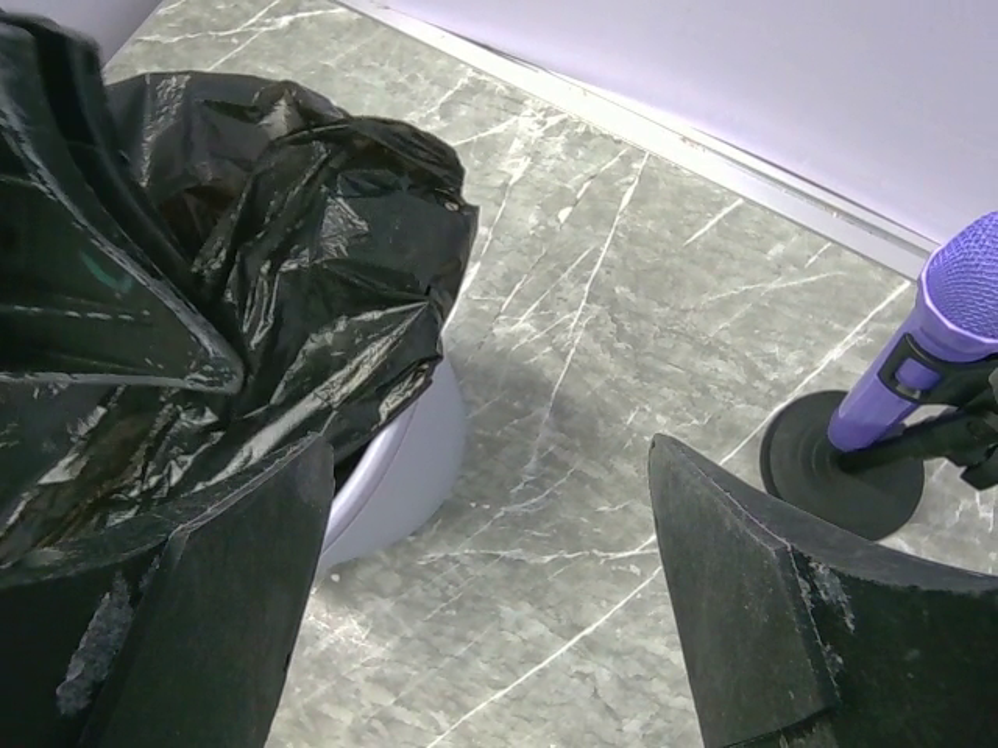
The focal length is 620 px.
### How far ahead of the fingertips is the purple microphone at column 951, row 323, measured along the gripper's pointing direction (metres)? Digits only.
0.087

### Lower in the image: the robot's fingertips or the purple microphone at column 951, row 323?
the robot's fingertips

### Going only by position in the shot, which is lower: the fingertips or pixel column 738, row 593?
pixel column 738, row 593

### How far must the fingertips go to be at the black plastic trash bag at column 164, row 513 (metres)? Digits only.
0.073

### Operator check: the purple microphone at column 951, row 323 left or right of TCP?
right

